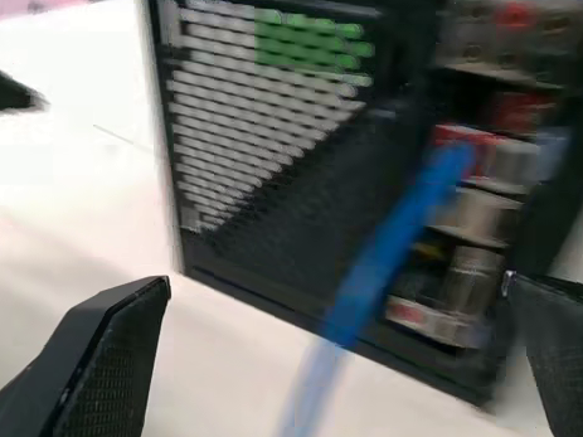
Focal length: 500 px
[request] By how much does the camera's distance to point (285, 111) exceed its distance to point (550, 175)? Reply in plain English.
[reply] Point (285, 111) is farther by 3 cm.
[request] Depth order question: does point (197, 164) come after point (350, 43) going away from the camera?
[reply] yes
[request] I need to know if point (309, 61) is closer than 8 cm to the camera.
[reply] no
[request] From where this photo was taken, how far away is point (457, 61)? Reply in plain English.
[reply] It's about 16 cm away.
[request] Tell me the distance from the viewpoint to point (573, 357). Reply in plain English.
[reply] 8 cm.
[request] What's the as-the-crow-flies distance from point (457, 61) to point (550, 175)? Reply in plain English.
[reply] I'd say 5 cm.
